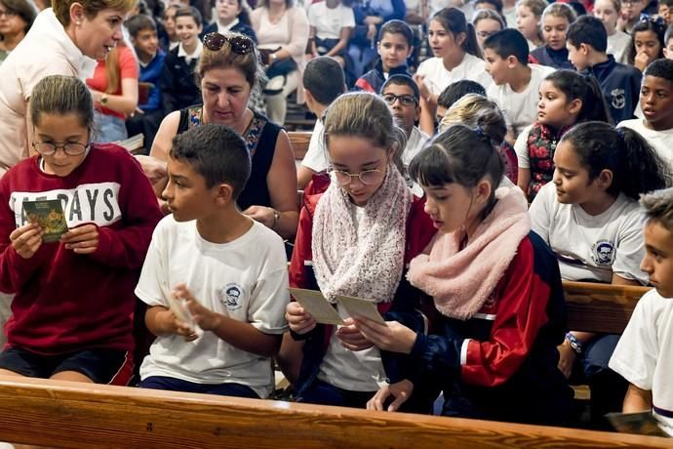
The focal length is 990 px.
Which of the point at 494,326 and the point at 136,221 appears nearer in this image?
the point at 494,326

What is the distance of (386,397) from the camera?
2512 millimetres

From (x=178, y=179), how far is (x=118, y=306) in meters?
0.50

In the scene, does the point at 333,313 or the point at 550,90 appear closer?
the point at 333,313

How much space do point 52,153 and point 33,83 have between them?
56 centimetres

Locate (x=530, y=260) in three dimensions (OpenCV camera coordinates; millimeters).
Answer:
(472, 87, 2406)

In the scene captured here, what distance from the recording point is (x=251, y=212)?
3023 millimetres

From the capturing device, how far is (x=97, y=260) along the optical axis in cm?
282

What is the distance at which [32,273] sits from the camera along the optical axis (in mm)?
2842

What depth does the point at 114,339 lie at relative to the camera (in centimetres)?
288

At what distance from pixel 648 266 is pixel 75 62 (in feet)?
6.62

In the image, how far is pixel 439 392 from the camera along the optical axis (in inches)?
104

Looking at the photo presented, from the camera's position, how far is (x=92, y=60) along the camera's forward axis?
134 inches

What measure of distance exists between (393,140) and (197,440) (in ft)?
3.19

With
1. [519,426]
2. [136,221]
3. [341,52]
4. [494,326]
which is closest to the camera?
[519,426]

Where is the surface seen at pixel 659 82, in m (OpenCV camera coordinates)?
(1.44, -0.63, 4.39)

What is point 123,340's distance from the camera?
9.48 feet

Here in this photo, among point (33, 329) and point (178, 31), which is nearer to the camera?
point (33, 329)

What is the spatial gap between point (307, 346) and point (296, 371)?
99 millimetres

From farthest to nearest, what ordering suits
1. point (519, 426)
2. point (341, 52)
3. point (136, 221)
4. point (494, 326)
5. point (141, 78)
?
point (341, 52) > point (141, 78) > point (136, 221) > point (494, 326) > point (519, 426)

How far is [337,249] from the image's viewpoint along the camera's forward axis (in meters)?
2.67

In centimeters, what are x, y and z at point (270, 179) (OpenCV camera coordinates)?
(-22, -15, 323)

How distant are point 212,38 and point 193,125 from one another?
0.29 meters
